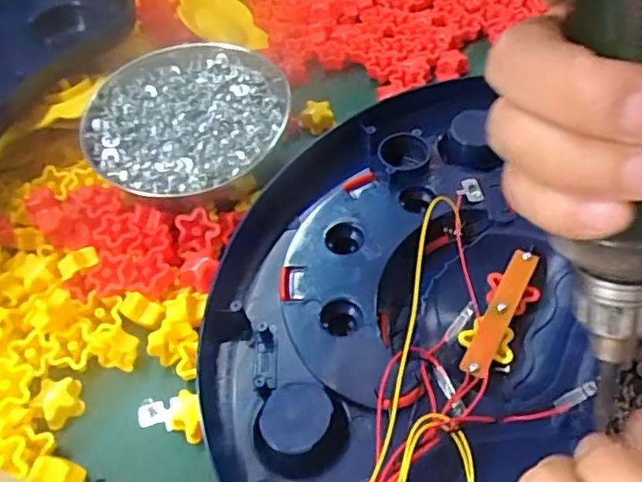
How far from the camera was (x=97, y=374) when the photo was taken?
0.325 meters

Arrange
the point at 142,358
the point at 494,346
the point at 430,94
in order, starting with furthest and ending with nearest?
1. the point at 430,94
2. the point at 142,358
3. the point at 494,346

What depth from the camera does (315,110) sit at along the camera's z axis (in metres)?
0.426

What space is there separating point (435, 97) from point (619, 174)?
0.239 m

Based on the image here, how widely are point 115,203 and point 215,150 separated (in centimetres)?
6.9

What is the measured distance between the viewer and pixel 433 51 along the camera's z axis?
18.12 inches

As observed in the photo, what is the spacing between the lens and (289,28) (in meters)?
0.478

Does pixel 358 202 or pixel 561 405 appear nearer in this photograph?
pixel 561 405

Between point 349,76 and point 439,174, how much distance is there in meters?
0.152

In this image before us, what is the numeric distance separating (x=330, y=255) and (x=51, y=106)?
0.224m

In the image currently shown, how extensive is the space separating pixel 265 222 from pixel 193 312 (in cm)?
6.3

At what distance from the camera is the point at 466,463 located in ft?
0.815

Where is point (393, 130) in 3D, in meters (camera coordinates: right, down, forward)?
(0.044, -0.066, 0.362)

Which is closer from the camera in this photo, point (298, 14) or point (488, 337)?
point (488, 337)

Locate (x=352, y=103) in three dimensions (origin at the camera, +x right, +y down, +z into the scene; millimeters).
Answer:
(24, -104, 450)

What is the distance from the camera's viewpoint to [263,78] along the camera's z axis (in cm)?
40.2

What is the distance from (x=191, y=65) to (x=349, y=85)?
0.123 metres

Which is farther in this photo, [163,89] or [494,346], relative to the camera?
[163,89]

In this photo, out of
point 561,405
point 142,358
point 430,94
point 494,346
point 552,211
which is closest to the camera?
point 552,211

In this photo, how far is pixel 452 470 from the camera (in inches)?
9.98

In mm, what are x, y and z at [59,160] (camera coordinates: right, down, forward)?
(-182, -56, 416)

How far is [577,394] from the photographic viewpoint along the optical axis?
250 mm

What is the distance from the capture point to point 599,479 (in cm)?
17.5
